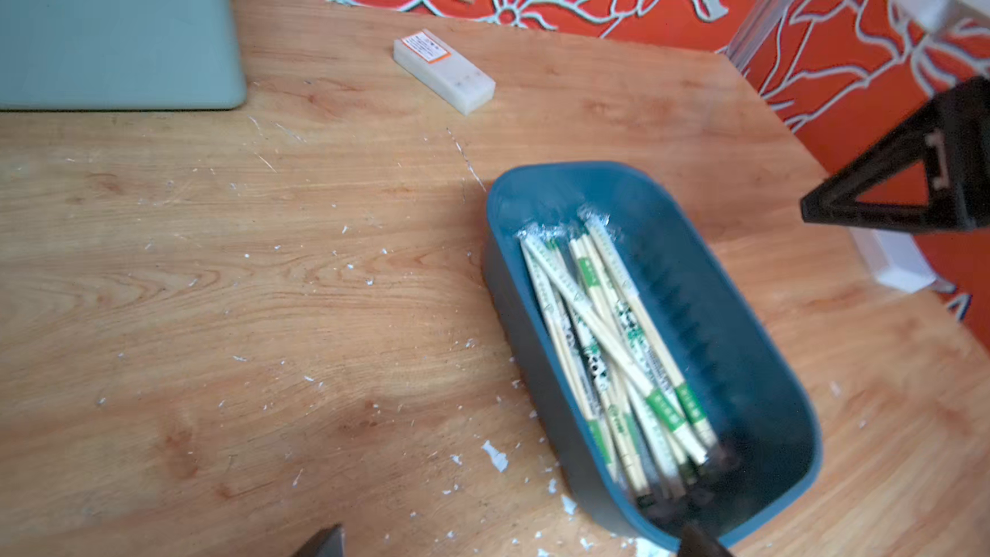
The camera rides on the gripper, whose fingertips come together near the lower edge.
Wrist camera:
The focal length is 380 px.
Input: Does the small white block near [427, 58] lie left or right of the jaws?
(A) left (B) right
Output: A
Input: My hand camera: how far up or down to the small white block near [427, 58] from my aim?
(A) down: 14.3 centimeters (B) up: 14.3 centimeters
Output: B
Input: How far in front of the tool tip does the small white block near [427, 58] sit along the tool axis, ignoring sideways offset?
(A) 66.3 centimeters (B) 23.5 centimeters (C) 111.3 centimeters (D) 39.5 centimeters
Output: D
